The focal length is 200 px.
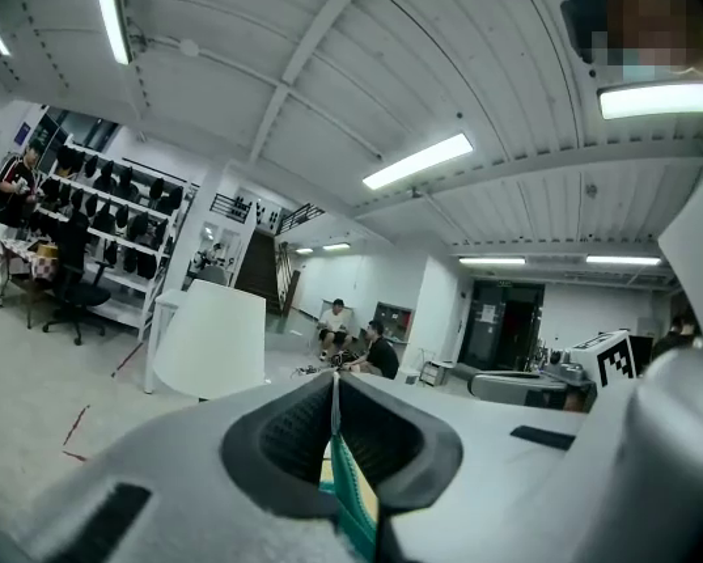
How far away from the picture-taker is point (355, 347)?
4000 millimetres

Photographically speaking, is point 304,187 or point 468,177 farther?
point 304,187

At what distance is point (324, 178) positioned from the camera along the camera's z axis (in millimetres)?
3010

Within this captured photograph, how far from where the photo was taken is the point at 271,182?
2866 millimetres

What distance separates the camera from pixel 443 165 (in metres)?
2.048

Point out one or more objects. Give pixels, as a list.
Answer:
- teal pouch (348, 499)

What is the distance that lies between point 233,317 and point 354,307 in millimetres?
4573

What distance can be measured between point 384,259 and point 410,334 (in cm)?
183.3

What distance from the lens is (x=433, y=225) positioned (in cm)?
354.3

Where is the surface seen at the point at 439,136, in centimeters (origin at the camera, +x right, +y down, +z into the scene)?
(92.4, -146.4, 167.3)

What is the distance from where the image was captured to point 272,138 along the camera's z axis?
2221 mm

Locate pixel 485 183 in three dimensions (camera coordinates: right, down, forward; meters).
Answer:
(1.495, -1.059, 1.850)

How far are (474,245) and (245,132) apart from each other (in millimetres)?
4472

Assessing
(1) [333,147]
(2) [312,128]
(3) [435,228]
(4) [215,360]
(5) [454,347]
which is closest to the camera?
(4) [215,360]

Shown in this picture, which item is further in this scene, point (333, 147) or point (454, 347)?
point (454, 347)

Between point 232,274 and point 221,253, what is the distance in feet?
10.195

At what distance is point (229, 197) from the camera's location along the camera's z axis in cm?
732.7

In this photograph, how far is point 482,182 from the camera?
1851 millimetres
